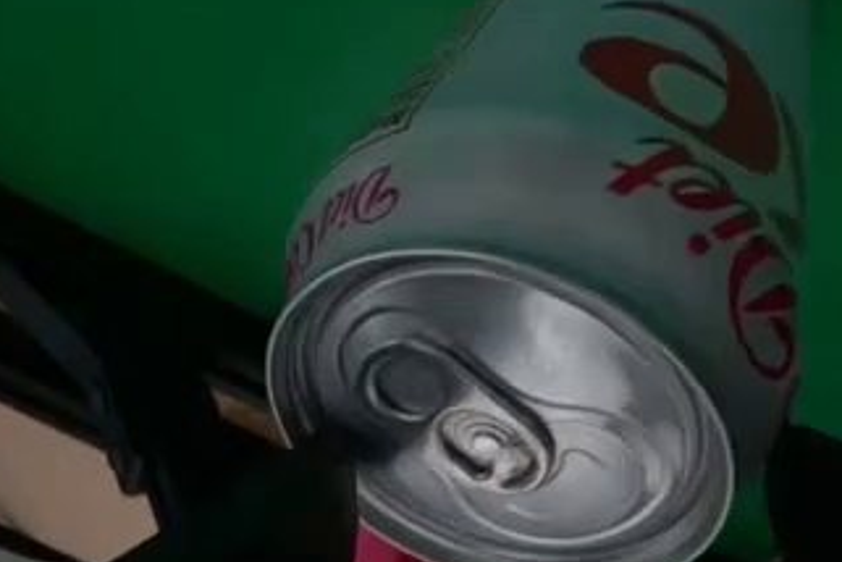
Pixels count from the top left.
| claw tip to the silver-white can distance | 3.4 centimeters. |
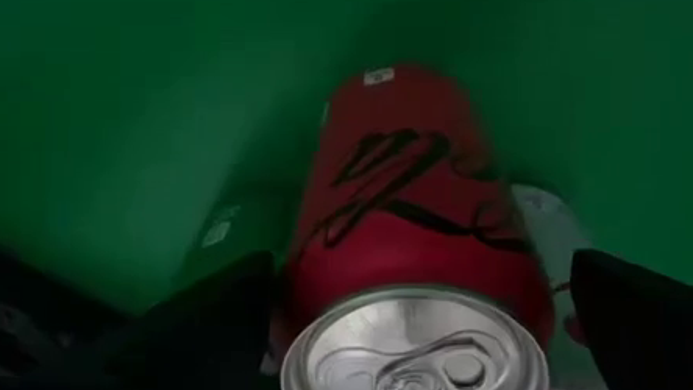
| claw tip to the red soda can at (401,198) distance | 1.8 centimeters. |
